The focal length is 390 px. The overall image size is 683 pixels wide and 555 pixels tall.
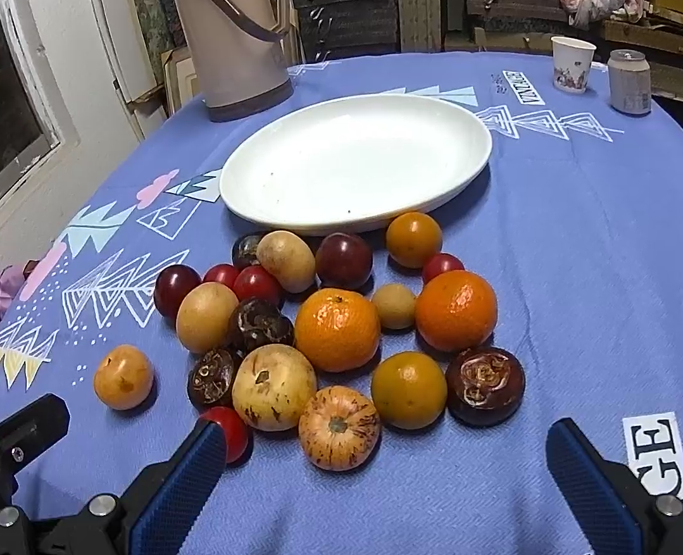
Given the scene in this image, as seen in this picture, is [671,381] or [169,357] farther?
[169,357]

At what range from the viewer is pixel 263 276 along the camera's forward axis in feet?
0.829

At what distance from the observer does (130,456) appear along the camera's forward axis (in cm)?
19.9

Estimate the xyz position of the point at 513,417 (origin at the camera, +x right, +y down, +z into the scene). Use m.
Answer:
(0.086, 0.070, 0.174)

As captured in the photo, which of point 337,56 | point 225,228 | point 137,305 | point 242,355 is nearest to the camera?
point 242,355

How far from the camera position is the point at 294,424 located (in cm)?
18.0

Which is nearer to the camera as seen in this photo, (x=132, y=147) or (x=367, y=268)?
(x=367, y=268)

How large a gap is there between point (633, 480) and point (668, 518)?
0.052 ft

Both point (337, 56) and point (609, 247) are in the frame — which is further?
point (337, 56)

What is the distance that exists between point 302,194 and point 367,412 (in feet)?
0.764

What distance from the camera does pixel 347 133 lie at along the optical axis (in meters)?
0.430

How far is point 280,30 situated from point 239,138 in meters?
0.213

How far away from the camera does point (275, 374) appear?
18.5 cm

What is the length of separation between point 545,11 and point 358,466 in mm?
1556

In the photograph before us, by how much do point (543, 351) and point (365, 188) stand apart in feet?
0.683

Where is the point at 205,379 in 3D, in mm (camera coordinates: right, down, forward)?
(-79, 56, 208)

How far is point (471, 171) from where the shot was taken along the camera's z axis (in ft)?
0.913

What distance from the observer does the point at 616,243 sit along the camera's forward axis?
0.244 metres

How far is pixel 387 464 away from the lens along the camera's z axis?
17.2 centimetres

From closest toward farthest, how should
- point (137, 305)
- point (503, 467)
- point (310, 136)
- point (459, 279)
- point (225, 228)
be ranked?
point (503, 467)
point (459, 279)
point (137, 305)
point (225, 228)
point (310, 136)

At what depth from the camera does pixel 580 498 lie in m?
0.073

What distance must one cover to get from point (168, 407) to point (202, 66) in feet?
1.824

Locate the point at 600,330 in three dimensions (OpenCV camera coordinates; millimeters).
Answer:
(156, 30, 197)
